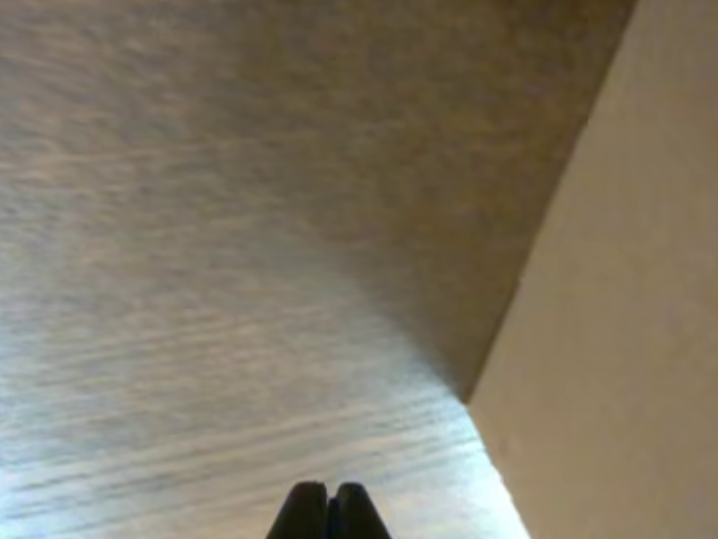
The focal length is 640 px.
Compare the depth of the point at (526, 317) and the point at (630, 178); which is closer to the camera?
=> The point at (630, 178).
I'd like to know the distance between the point at (654, 398) and the point at (526, 317). (Unit: m)
=> 0.045 m.
Work out how far the point at (630, 178) is from the point at (120, 276). (Unit: m)
=> 0.114 m.
The point at (26, 136) and the point at (120, 276): which of them is farther from the lens?
=> The point at (120, 276).
If I drew a straight line from the point at (26, 136) to the point at (179, 181), how long would it be in m?
=> 0.031 m.
How far into the scene is the point at (565, 500), counting from the camera in m?
=> 0.151 m.
I need to know if the point at (179, 181) is closer than 0.07 m to the camera. True or false?
=> False.
Give the depth of the point at (654, 398) relative to the camera. (Unit: m)
=> 0.127 m.
